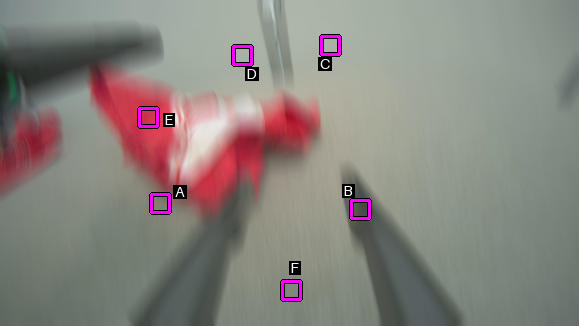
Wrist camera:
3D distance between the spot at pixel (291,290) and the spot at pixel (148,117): 0.271 metres
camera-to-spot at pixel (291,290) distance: 0.176 metres
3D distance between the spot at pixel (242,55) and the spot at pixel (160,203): 0.627 metres
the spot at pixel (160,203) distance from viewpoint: 0.248 metres
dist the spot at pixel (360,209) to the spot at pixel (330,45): 0.750 metres
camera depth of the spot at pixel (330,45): 0.715 metres
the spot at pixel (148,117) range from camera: 0.290 metres
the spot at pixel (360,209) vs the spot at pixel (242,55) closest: The spot at pixel (360,209)
